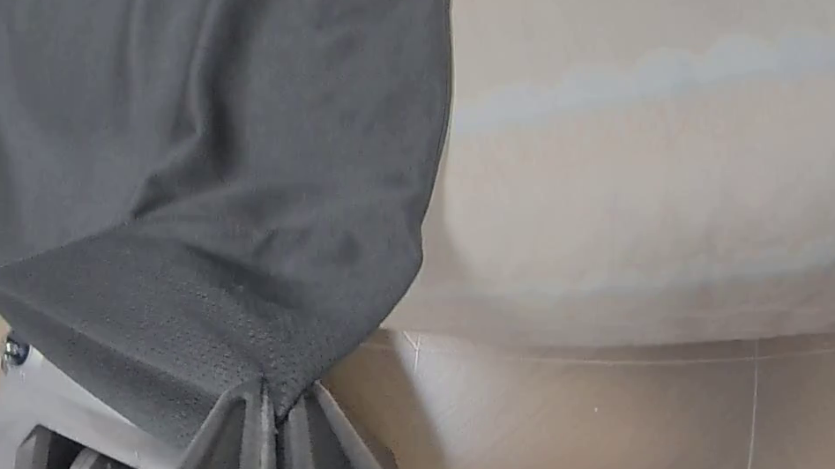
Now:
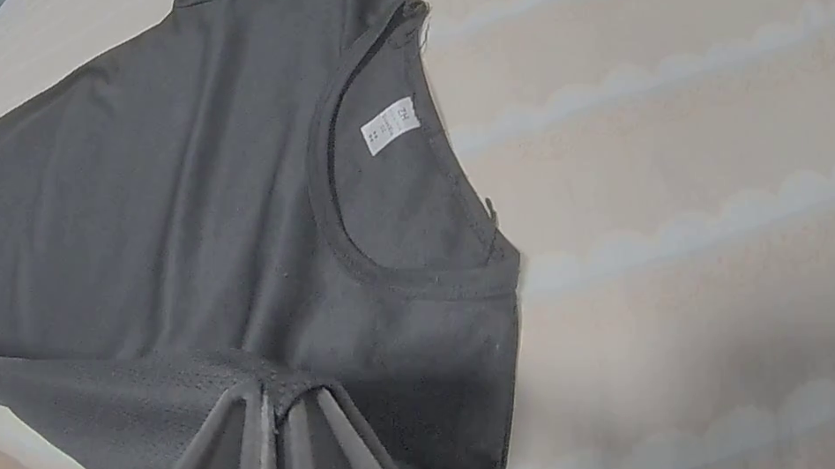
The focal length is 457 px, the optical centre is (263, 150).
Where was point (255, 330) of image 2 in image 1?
[211, 22]
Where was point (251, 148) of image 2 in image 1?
out of view
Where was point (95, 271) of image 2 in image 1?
[70, 26]
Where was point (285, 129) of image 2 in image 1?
out of view
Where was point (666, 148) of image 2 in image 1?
out of view
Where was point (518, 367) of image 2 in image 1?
[448, 21]
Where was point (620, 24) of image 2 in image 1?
out of view
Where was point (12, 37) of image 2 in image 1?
out of view
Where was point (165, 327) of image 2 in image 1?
[130, 44]
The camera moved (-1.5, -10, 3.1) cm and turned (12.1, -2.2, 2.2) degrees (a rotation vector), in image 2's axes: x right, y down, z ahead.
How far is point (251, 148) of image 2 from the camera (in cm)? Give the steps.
Match in image 1: out of view, so can't triangulate
Depth by eye ≈ 28.4 cm
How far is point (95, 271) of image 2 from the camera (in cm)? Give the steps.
Match in image 1: (70, 26)
Lens distortion: too large to triangulate
Depth by eye ≈ 29.8 cm
